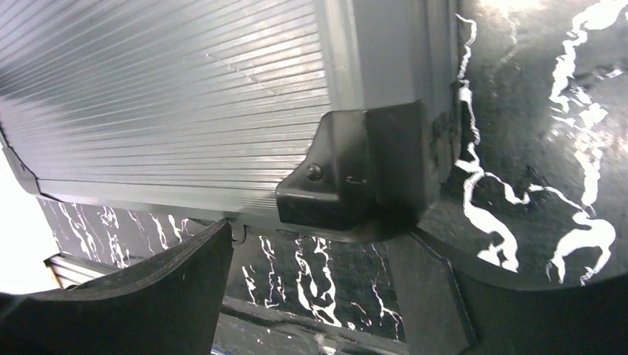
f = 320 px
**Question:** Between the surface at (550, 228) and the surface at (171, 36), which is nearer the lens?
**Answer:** The surface at (171, 36)

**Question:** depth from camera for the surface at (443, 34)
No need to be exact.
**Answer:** 5 in

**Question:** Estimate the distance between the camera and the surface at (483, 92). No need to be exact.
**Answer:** 6 in

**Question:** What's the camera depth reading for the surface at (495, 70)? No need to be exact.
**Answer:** 6 in

